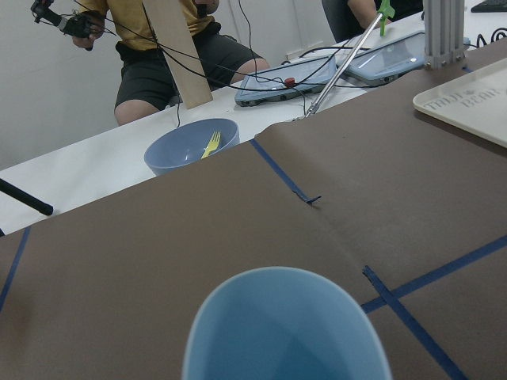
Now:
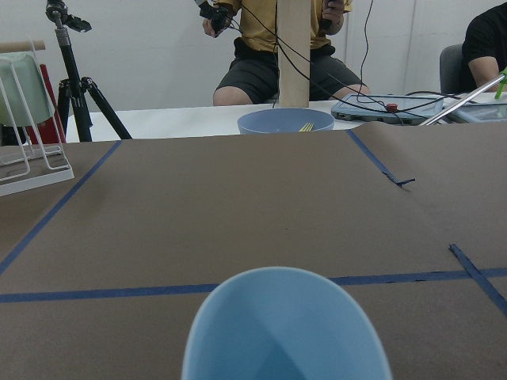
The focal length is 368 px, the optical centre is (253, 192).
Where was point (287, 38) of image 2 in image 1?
[167, 40]
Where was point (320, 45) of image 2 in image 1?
[204, 26]
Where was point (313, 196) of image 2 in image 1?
[235, 245]
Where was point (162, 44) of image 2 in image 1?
[42, 64]
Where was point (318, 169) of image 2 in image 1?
[233, 205]
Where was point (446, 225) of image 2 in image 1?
[357, 243]
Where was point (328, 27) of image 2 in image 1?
[205, 9]
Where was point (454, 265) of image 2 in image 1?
[370, 293]
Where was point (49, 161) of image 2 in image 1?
out of view
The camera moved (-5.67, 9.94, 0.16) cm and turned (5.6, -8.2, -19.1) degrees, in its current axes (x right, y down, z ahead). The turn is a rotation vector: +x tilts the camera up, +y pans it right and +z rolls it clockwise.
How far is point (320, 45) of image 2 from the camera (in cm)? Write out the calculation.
Match in image 1: (204, 26)
Lens distortion: small
Corrected for the turn = (204, 26) rotated by (-5.6, 8.2, 19.1) degrees = (306, 69)
Shift in y = 69 - 45 = 24 px
Pixels from centre = 69 - 192 = -123 px
Depth = (focal length · move down - pixels from centre · move ahead) / shift = (368 · 9.94 - (-123) · 0.16) / 24 = (3657.92 - (-19.68)) / 24 = 3677.6 / 24 = 153.2 cm
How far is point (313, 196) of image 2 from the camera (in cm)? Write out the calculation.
Match in image 1: (235, 245)
Lens distortion: small
Corrected for the turn = (235, 245) rotated by (-5.6, 8.2, 19.1) degrees = (264, 281)
Shift in y = 281 - 196 = 85 px
Pixels from centre = 281 - 192 = 89 px
Depth = (focal length · move down - pixels from centre · move ahead) / shift = (368 · 9.94 - 89 · 0.16) / 85 = (3657.92 - 14.24) / 85 = 3643.68 / 85 = 42.9 cm
